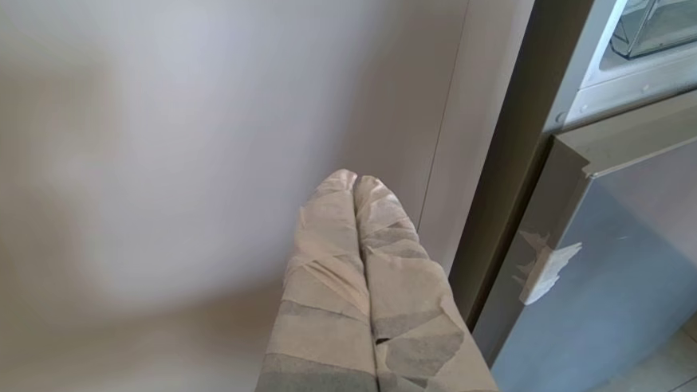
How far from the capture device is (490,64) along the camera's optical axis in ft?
1.479

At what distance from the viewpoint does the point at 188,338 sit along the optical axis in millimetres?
490

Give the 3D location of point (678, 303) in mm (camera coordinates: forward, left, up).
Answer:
(1010, -612, -202)

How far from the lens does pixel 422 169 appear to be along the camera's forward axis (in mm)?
499

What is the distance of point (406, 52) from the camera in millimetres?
393

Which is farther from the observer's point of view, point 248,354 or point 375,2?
point 248,354

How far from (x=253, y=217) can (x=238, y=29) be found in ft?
0.532

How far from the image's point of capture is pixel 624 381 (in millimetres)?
1244

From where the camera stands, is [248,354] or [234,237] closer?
[234,237]

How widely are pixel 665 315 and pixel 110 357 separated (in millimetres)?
1012

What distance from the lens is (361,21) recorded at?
355mm

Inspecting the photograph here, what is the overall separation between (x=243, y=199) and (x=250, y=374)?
0.918 feet

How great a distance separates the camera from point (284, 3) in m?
0.319

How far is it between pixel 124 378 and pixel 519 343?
498 millimetres

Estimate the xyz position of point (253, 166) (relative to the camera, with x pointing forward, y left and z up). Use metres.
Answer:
(0.391, 0.072, 0.022)

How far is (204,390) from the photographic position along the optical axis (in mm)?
571

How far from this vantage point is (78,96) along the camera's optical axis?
0.949ft

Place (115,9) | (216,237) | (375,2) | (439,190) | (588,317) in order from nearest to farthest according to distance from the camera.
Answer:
1. (115,9)
2. (375,2)
3. (216,237)
4. (439,190)
5. (588,317)

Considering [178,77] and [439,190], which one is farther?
[439,190]

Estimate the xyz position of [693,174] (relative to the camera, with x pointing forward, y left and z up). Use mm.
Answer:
(591, -370, 23)

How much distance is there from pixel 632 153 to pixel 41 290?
20.45 inches

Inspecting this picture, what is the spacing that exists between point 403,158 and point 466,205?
0.143m

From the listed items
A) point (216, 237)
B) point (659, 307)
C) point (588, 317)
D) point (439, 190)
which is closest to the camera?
point (216, 237)
